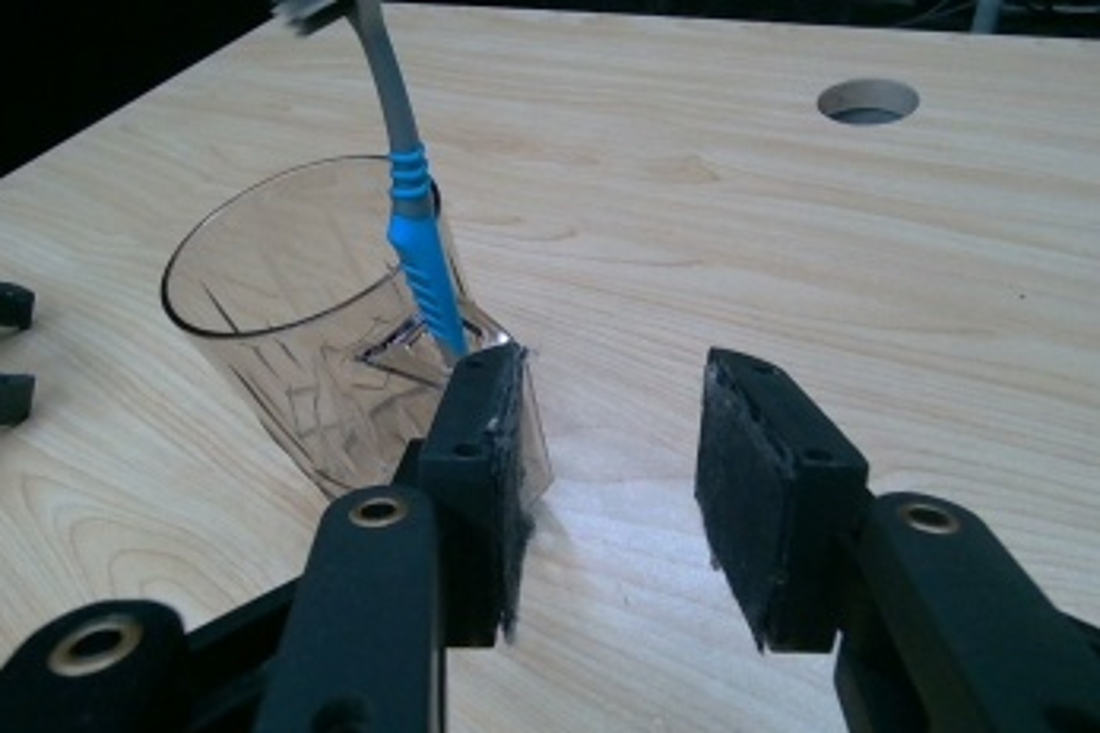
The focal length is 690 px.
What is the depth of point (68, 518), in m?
0.267
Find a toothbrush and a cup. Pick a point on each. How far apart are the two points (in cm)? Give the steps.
Toothbrush: pixel (416, 233), depth ~ 14.8 cm
Cup: pixel (283, 287), depth ~ 22.3 cm
Difference across the image ~ 5.8 cm
Depth difference = 22.3 - 14.8 = 7.5 cm
Straight-line distance = sqrt(difference across the image**2 + depth difference**2) = sqrt(5.8**2 + 7.5**2) = 9.5 cm
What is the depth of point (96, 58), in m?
0.691
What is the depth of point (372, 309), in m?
0.165
